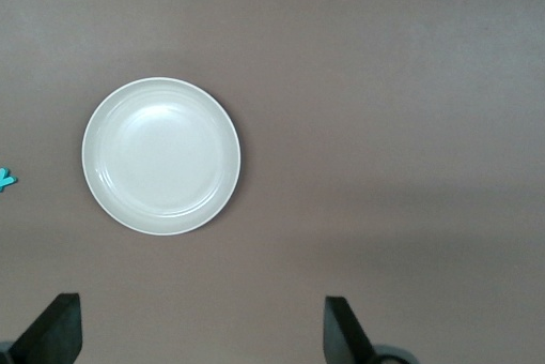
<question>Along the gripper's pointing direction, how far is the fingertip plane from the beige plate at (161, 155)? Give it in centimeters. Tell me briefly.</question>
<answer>Still 37.3 centimetres.</answer>
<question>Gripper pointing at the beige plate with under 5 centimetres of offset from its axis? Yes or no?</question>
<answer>No.</answer>
